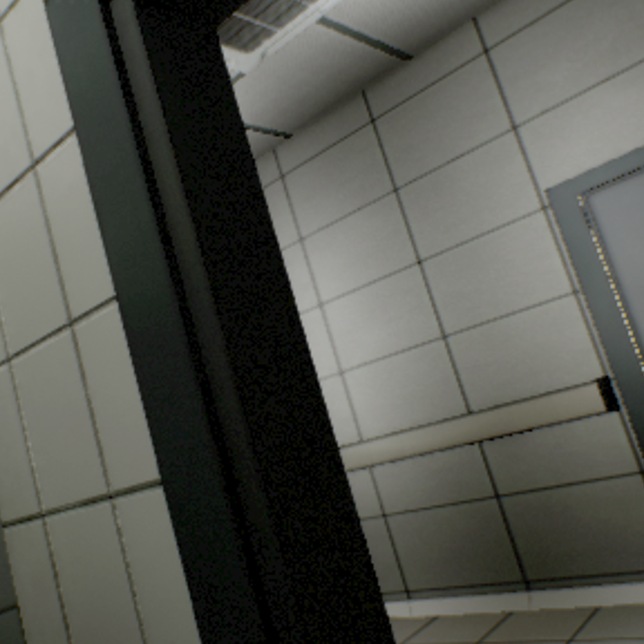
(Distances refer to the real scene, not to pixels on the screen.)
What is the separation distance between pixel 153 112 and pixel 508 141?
10.8 feet

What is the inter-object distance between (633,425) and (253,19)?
2.78 metres

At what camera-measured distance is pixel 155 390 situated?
1173 millimetres

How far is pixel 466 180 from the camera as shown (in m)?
4.29

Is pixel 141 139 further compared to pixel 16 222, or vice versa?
pixel 16 222

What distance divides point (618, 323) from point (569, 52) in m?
1.46

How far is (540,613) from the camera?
409cm

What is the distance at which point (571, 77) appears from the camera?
12.8 ft

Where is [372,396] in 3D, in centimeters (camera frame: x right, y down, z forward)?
(31, 49, 476)

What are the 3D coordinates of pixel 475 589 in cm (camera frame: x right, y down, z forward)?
(90, 160, 441)

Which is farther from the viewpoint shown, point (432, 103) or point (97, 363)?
point (432, 103)

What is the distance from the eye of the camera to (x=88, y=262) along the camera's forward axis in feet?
4.26

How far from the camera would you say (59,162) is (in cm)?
134

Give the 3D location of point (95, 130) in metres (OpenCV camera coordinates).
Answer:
(-0.41, -0.34, 1.23)

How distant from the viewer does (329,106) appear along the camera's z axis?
15.5ft

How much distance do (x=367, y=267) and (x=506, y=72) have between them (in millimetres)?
1422

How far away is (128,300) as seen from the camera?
1203 millimetres

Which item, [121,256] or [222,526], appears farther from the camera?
[121,256]

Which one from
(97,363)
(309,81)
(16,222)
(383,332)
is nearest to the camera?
(97,363)

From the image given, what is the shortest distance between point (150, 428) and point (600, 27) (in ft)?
11.7

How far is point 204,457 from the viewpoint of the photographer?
3.65 feet

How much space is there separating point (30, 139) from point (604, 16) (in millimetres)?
3362

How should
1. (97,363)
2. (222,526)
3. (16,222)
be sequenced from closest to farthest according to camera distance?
(222,526) → (97,363) → (16,222)
